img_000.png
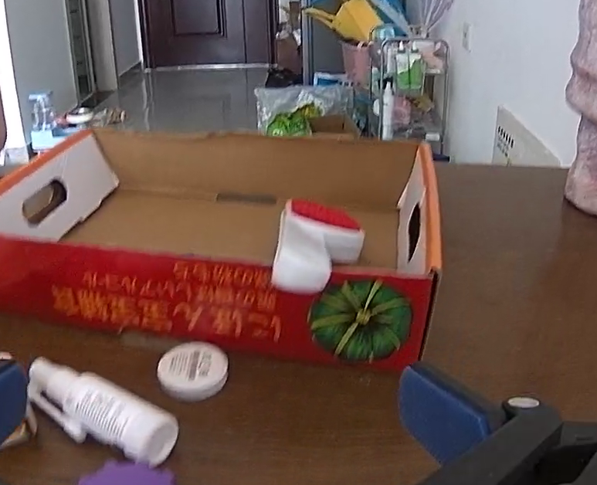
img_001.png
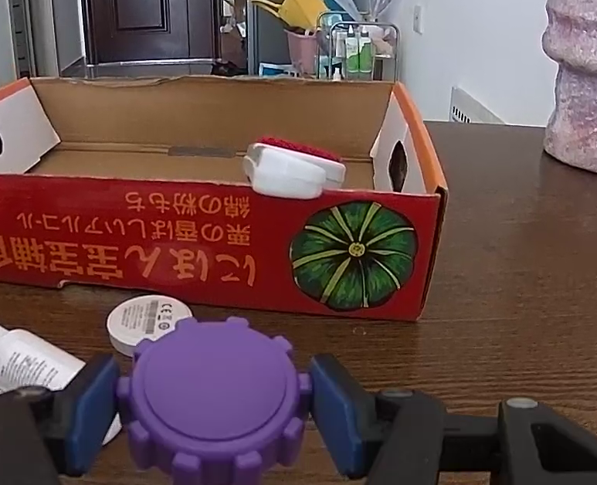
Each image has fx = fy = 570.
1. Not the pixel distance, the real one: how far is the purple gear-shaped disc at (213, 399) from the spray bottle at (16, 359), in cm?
12.2 centimetres
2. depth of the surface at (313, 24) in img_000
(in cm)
290.0 centimetres
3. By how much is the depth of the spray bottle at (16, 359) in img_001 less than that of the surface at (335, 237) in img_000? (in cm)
15.5 centimetres
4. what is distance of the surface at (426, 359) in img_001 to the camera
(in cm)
25.9 centimetres
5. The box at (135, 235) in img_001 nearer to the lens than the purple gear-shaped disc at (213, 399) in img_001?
no
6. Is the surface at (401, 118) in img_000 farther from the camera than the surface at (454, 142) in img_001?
yes
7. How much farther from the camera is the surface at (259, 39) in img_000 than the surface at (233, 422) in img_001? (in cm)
441.1 centimetres
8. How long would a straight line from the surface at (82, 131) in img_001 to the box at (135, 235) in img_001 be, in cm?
25.9 centimetres
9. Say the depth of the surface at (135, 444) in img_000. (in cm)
25.3 centimetres
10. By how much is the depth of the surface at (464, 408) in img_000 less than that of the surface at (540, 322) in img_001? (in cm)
18.0 centimetres
